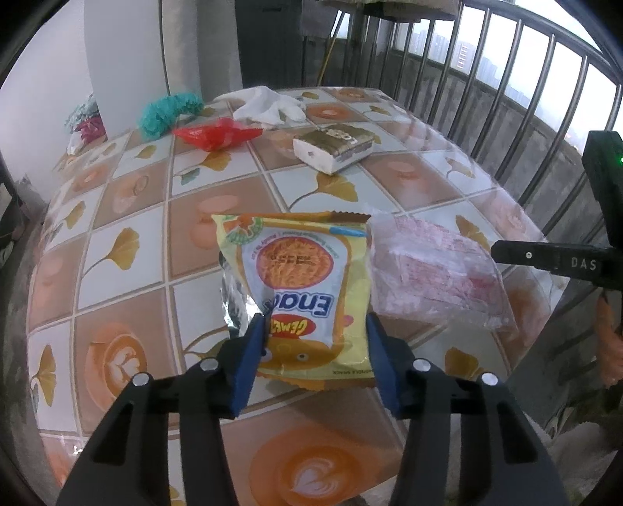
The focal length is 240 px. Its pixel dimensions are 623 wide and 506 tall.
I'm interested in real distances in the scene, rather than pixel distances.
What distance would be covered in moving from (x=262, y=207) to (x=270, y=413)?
0.153m

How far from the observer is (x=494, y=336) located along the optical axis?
13.2 cm

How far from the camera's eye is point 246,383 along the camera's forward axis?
79 mm

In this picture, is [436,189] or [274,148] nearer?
[436,189]

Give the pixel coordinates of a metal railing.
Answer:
(506, 78)

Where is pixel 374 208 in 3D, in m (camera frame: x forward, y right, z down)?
(0.199, 0.055, -0.046)

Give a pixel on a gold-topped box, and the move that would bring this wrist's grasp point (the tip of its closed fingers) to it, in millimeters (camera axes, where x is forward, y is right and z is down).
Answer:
(335,148), offset (78, 23, -142)

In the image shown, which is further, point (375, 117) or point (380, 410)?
point (375, 117)

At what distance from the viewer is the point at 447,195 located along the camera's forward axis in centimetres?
22.3

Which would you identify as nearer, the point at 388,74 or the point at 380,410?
the point at 380,410

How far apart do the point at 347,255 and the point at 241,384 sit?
9.1cm

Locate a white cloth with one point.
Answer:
(269,103)

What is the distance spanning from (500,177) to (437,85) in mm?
536

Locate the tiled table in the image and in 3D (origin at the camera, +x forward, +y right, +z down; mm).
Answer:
[156, 218], at (182, -139, -39)

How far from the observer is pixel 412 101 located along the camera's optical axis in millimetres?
1001

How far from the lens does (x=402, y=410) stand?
0.062 metres

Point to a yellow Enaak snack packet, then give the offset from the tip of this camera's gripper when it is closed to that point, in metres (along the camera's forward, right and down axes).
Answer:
(308, 288), offset (-0.005, -0.001, -0.021)

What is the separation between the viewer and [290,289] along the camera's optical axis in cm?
12.6

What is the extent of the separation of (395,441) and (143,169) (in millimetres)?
359

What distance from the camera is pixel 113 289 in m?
0.137

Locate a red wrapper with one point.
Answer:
[218,134]

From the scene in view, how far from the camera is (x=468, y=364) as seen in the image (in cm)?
12.1

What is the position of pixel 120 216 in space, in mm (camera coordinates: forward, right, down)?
(181, -191, -45)
